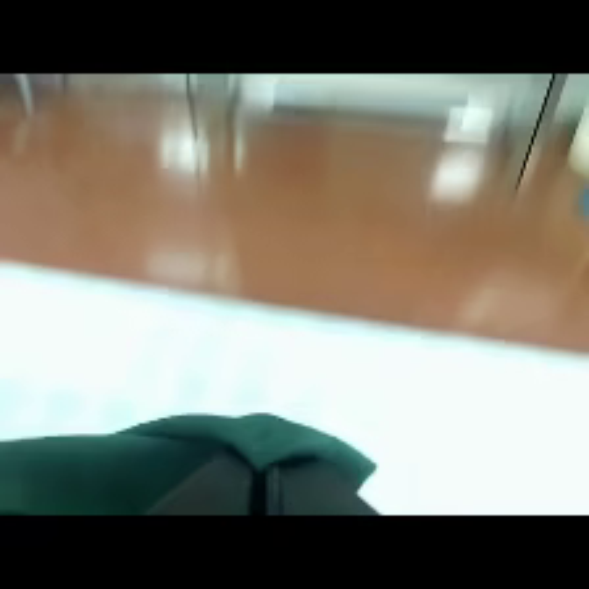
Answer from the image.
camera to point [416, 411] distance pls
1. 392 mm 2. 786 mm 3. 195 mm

2

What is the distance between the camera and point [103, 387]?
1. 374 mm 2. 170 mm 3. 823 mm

3

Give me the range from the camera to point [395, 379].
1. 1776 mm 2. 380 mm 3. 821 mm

3

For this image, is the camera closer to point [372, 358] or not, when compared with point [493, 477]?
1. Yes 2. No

2

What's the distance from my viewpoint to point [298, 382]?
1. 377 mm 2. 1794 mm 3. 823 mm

3

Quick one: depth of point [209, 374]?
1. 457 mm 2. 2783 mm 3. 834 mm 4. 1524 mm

3

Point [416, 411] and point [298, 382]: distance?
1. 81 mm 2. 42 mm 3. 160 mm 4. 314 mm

3

